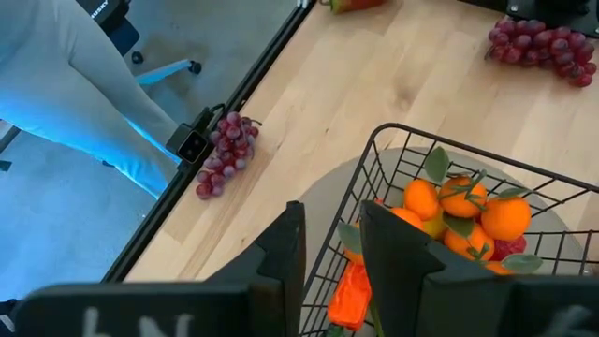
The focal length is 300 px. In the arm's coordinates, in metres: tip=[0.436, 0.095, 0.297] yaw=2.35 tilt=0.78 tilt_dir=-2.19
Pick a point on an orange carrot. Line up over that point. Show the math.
Orange carrot: at (351, 290)
Going straight down, the gripper lands at: (346, 270)
Error right in the image ≈ 0.004 m
Error up in the image ≈ -0.020 m
Image right, in the arm's axes = (cos(yaw), sin(yaw)) = (cos(2.35), sin(2.35)) = (-0.703, 0.711)
Image up, in the arm's axes = (-sin(yaw), cos(yaw)) = (-0.711, -0.703)
Move = error right * image right + error up * image up = 0.004 * (-0.703, 0.711) + (-0.020) * (-0.711, -0.703) = (0.011, 0.017) m
New position = tip + move = (0.436, 0.095) + (0.011, 0.017) = (0.447, 0.112) m
Length of the move = sqrt(0.011^2 + 0.017^2) = 0.02025 m
Lined up to begin with (within 0.02 m)? 0.02025 >= 0.02, so no
